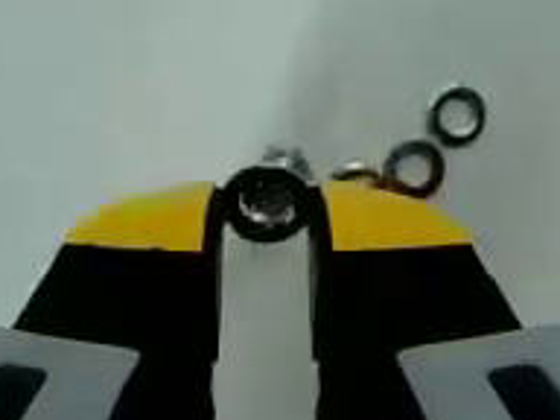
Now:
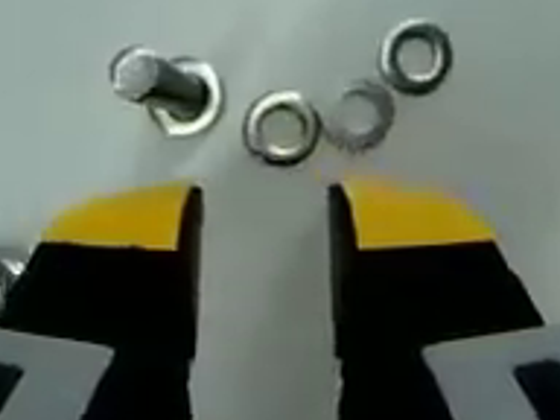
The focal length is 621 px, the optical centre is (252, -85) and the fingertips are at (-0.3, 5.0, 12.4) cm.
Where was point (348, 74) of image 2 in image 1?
[399, 133]
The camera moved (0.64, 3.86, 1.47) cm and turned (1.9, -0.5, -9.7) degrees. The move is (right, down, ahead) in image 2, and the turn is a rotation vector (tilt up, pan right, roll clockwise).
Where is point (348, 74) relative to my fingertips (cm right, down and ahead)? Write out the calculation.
In image 1: (399, 133)
Lens distortion: too large to triangulate
Depth by eye: about 16.0 cm
Right of the camera: about 2.6 cm
Down from the camera: about 4.2 cm
From the fingertips = (right, down, depth) - fingertips = (2.6, 4.2, 16.0) - (-0.3, 5.0, 12.4) = (2.9, -0.8, 3.6) cm
Would closing now pinch that exact spot? no
